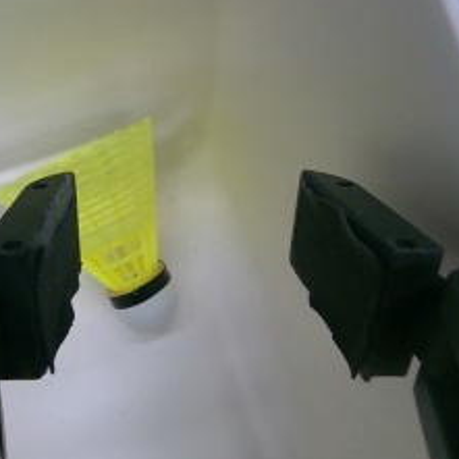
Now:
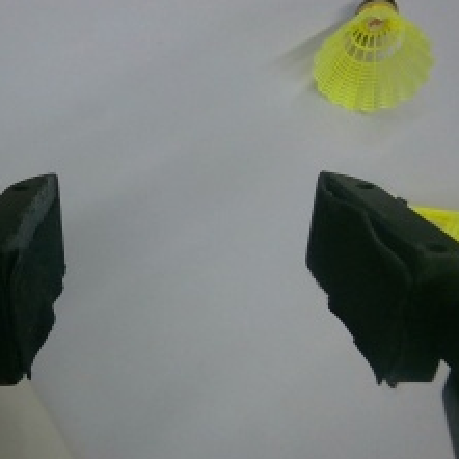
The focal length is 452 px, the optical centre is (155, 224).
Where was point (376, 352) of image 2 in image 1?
on the gripper
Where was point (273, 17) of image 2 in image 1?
out of view
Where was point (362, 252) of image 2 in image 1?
on the gripper
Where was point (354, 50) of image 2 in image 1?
out of view
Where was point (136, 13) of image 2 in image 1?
out of view
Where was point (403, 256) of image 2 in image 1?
on the gripper
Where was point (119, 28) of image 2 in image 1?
out of view
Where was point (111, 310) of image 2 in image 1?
hidden
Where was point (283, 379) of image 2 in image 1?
out of view
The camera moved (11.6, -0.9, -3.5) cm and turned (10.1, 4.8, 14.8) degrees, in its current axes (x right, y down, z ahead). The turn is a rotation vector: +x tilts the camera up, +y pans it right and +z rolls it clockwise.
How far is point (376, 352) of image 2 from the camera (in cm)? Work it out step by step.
Match in image 1: it moves with the camera, so can't triangulate
Depth by eye ≈ 8.4 cm
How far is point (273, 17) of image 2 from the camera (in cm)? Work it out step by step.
Match in image 1: out of view, so can't triangulate
Depth by eye ≈ 31.2 cm
